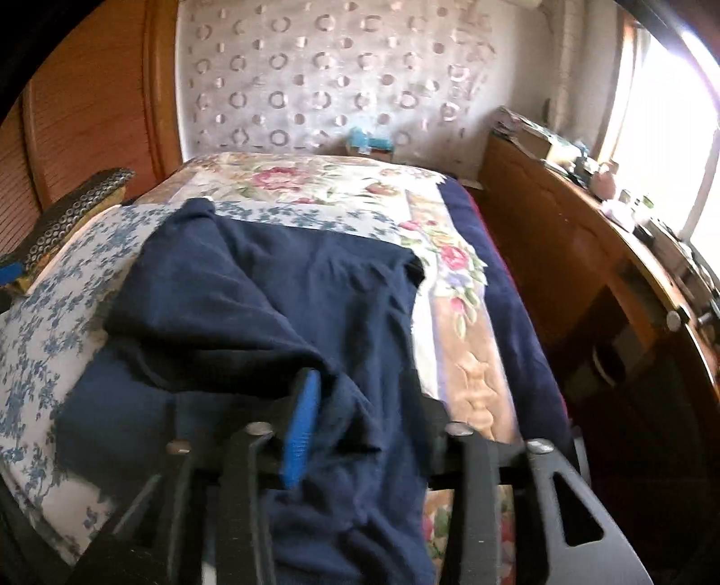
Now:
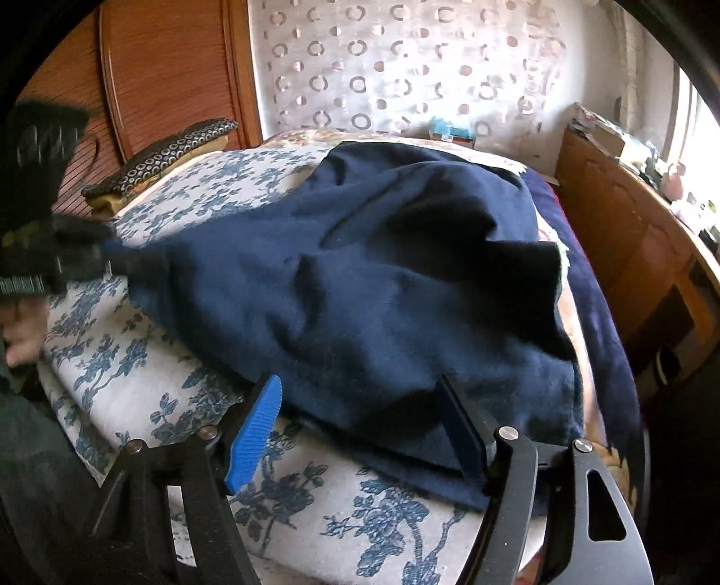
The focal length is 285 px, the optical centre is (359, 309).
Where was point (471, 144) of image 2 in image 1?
[389, 155]
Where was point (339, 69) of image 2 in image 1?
[259, 85]
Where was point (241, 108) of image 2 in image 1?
[157, 133]
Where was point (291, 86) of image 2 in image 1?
[211, 104]
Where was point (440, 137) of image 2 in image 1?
[357, 151]
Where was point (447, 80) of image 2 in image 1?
[368, 90]
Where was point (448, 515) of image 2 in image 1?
out of view
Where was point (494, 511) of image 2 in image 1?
on the gripper
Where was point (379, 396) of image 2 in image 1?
hidden
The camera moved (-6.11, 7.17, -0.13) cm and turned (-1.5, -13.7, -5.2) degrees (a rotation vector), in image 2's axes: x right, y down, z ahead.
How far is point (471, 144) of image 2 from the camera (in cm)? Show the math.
Match in image 1: (389, 155)
Lens distortion: too large to triangulate
Depth by eye ~ 149.1 cm
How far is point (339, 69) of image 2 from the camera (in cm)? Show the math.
Match in image 1: (259, 85)
Lens distortion: too large to triangulate
Depth by eye ~ 146.8 cm
